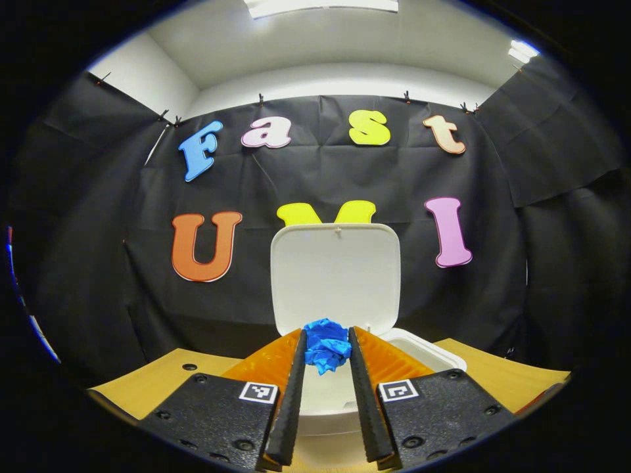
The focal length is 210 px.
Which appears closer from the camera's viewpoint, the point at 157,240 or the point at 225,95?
the point at 157,240

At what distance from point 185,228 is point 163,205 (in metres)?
0.18

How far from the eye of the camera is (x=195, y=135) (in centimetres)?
81.9

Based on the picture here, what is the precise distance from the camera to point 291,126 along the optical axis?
821 mm

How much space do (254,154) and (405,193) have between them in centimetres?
63.5

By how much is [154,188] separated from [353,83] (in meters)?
1.21

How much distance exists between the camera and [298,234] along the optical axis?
27.1 cm

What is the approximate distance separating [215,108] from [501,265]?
1623 mm

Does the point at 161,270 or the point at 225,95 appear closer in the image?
the point at 161,270

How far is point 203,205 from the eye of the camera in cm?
74.1

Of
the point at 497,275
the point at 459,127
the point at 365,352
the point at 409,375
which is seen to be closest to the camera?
the point at 409,375

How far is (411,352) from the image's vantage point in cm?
21.2

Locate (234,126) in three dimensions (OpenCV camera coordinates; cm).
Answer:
(-39.8, -60.0, 82.8)

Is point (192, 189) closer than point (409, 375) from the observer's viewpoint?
No

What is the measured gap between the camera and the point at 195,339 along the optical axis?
1.978 ft

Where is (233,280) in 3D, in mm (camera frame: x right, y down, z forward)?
(-280, 167, 656)

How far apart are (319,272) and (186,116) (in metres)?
1.31

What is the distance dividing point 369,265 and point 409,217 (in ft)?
1.71

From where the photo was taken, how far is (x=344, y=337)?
0.13 m

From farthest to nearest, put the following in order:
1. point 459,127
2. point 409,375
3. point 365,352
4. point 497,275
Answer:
1. point 459,127
2. point 497,275
3. point 365,352
4. point 409,375

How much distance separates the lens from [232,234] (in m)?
0.71

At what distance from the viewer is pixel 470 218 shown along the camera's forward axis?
66.7cm

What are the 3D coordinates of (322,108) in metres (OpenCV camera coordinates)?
(0.022, -0.700, 0.838)
